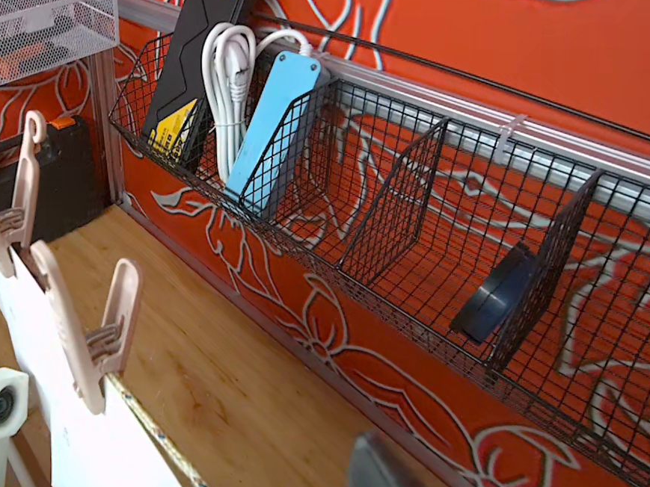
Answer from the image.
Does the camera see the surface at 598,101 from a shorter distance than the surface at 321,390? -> yes
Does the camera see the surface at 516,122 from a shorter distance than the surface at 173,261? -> yes
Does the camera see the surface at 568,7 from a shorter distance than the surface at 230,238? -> yes
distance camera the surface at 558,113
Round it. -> Approximately 46 cm.
